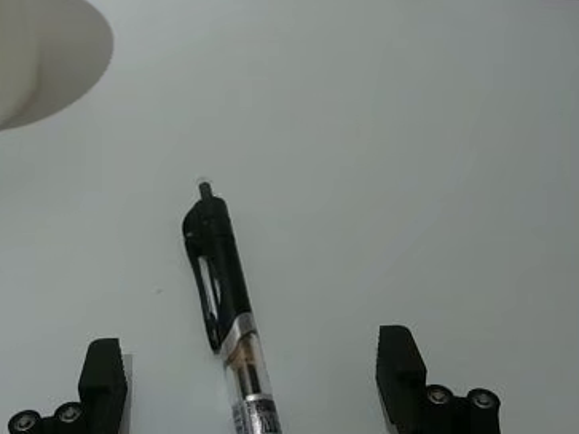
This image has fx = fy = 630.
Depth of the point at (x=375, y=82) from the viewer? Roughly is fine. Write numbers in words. Twenty-six centimetres.
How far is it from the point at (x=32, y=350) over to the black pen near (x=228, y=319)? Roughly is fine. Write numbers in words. Six centimetres.
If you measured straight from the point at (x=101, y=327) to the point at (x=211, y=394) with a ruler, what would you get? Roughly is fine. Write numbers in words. Four centimetres.
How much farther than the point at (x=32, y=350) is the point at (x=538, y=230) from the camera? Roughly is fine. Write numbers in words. Four centimetres.
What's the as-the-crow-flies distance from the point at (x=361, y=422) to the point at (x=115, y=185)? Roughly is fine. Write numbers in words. Twelve centimetres.
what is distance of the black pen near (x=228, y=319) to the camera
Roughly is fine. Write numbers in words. Nineteen centimetres.
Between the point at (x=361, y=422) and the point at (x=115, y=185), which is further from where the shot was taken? The point at (x=115, y=185).
